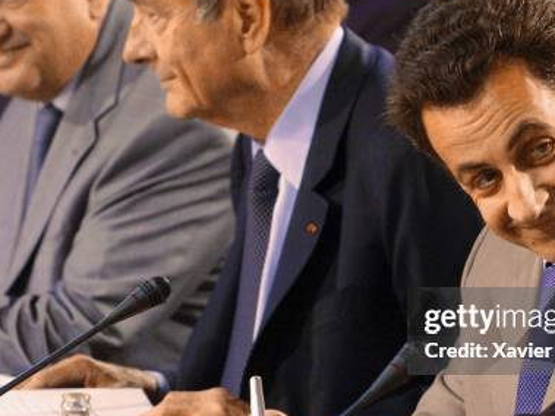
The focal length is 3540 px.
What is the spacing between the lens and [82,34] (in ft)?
31.9

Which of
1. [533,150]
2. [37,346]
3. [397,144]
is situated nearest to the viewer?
[533,150]

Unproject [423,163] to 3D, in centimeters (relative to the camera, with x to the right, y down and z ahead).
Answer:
(30, -9, 715)

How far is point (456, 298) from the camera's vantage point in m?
6.65

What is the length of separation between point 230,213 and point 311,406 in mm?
1767

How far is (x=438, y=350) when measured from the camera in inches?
248

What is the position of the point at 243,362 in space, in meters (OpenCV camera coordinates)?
(-0.07, 0.33, 7.50)

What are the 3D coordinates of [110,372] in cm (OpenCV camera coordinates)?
(-36, 35, 755)

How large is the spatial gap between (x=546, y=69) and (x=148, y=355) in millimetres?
3646

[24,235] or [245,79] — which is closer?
[245,79]

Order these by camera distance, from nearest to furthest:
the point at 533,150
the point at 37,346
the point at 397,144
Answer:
the point at 533,150
the point at 397,144
the point at 37,346

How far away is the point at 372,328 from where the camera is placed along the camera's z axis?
23.5 feet

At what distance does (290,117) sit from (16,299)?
5.75 feet

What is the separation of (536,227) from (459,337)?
0.91m

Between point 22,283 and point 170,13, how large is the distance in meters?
1.81

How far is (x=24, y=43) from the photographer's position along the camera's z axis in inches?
386

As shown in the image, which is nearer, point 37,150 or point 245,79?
point 245,79

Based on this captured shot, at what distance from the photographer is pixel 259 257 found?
299 inches

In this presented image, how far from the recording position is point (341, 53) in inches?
298

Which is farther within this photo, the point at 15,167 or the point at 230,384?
the point at 15,167

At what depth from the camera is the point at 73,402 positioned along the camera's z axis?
16.4 ft

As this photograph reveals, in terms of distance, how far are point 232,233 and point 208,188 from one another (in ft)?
0.45

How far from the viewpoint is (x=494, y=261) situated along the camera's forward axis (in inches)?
229
